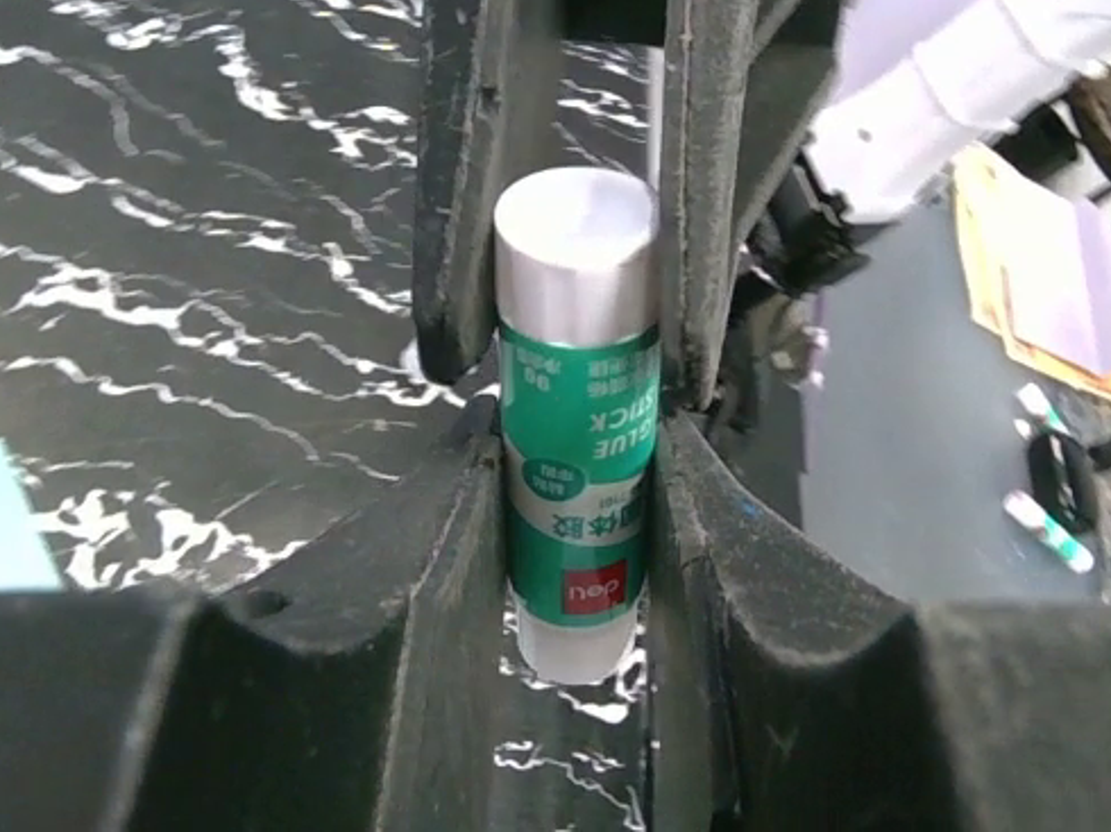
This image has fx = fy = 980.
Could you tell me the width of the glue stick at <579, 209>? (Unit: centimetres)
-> 2 cm
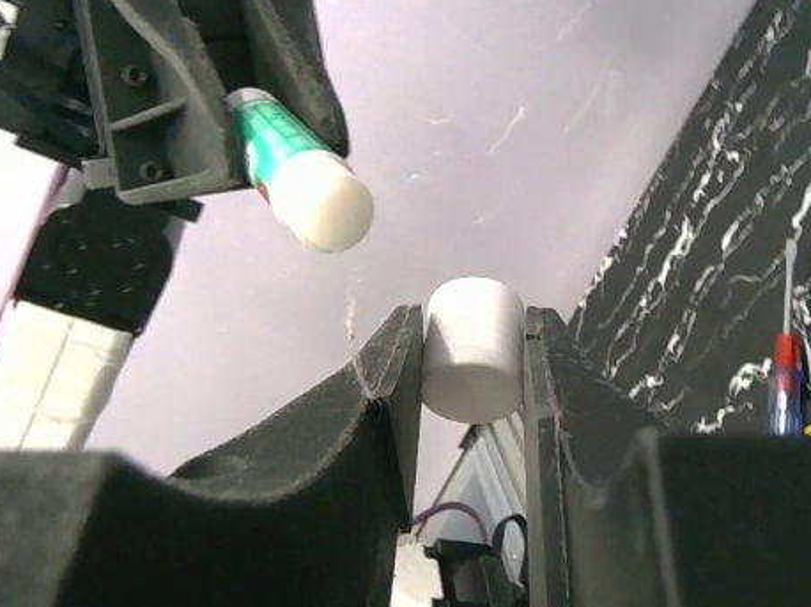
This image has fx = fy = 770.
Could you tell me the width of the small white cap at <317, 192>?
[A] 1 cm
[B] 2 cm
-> B
